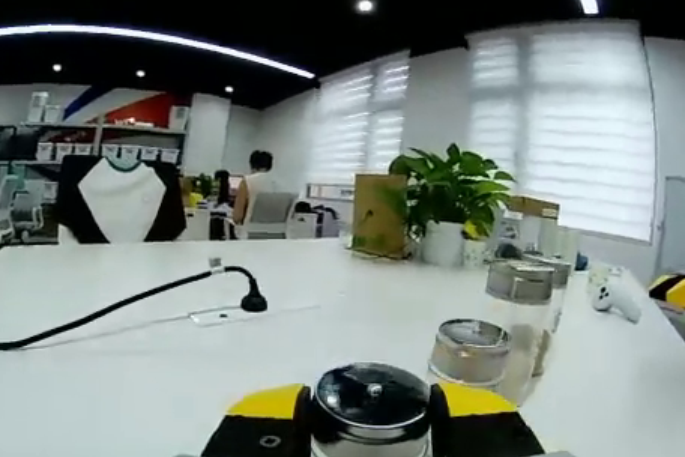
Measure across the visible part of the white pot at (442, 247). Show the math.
Real size ≈ 11.3 cm
Edges: (422, 243), (461, 245)
Apparent size = √((461 − 422)² + (245 − 243)²) = 39 px
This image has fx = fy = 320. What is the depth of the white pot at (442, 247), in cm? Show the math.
Distance from the camera = focal length × real size ÷ apparent size = 320 × 11.3 ÷ 39 = 92.7 cm
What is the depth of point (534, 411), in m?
0.22
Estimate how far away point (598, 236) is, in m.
1.88
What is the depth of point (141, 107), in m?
3.49
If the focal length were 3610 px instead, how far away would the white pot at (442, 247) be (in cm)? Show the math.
Distance from the camera = focal length × real size ÷ apparent size = 3610 × 11.3 ÷ 39 = 1046.0 cm
